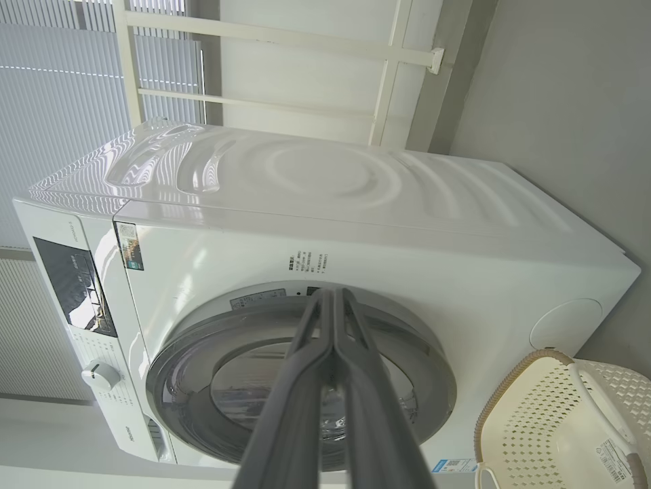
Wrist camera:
Depth reading at pixel 47,58? Tell me briefly.
47.3 inches.
What is the distance between the camera and the machine at 363,204? Answer in a sentence.
It's roughly 19.7 inches from the lens.
From this vantage point, how far off is pixel 287,66? Tell me briefly.
Estimated at 49.4 inches.
How far off is pixel 443,45 from whoever took this picture? Tell me briefly.
Approximately 45.2 inches.
